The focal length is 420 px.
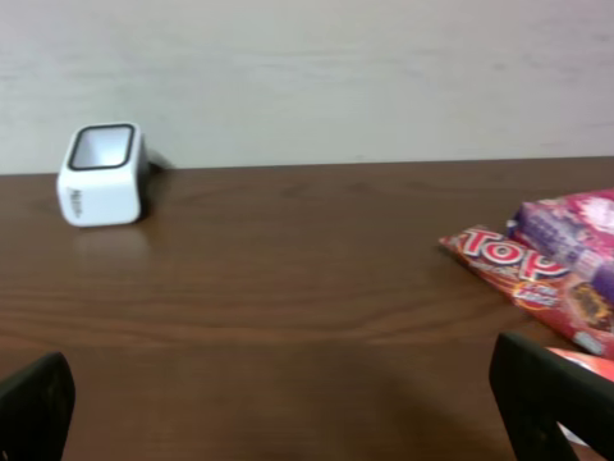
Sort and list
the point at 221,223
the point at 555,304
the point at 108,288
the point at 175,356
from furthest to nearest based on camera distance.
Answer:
the point at 221,223, the point at 108,288, the point at 555,304, the point at 175,356

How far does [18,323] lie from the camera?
330 mm

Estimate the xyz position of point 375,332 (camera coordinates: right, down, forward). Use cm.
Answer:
(5.3, 8.0, 33.3)

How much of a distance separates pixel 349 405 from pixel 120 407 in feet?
0.500

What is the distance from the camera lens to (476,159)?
62.7 cm

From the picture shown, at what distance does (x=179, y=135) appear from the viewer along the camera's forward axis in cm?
58.4

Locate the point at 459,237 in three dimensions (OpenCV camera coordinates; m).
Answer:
(0.141, 0.007, 0.400)

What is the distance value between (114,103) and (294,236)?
0.331 m

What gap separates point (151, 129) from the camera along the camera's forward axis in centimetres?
57.7

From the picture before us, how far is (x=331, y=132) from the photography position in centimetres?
59.3

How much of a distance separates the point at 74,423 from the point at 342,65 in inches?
19.25

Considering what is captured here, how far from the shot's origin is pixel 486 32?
1.764 feet

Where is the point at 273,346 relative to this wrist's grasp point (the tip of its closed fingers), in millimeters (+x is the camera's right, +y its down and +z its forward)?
(-18, 54, 222)

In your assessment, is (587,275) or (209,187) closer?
(587,275)

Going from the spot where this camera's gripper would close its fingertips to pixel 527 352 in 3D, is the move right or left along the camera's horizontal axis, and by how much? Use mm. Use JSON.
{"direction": "right", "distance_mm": 53}

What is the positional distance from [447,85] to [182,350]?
47.6 cm

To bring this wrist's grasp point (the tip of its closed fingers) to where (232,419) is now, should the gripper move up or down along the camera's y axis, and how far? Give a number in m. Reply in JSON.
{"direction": "down", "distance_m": 0.087}

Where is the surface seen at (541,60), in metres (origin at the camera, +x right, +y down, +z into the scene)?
(0.302, -0.220, 0.560)

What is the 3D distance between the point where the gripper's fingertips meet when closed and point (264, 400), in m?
0.200

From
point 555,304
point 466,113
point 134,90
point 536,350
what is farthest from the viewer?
point 466,113

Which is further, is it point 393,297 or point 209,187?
point 209,187

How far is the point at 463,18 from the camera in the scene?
1.731 feet

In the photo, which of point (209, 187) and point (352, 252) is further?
point (209, 187)

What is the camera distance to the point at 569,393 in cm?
7.5

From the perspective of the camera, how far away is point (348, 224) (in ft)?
1.549

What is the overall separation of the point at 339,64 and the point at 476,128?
0.216m

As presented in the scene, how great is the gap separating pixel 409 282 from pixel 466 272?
5.7 cm
